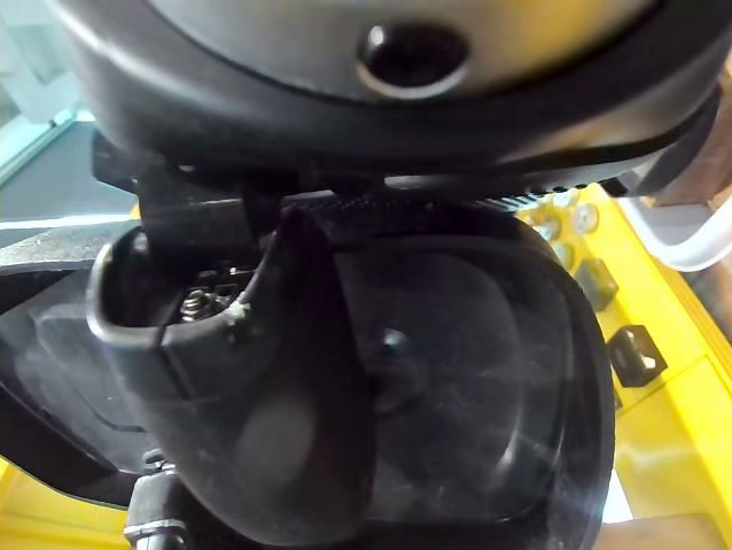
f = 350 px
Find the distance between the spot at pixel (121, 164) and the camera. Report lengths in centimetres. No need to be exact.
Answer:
7
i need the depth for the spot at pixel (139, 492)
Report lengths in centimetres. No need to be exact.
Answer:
16
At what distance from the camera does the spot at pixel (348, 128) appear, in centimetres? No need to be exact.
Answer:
5
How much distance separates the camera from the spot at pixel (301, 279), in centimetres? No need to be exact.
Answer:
7
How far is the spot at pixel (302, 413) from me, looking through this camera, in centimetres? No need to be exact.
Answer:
7
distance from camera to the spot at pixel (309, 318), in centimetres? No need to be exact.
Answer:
7
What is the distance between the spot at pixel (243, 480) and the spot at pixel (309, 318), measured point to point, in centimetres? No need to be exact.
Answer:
3
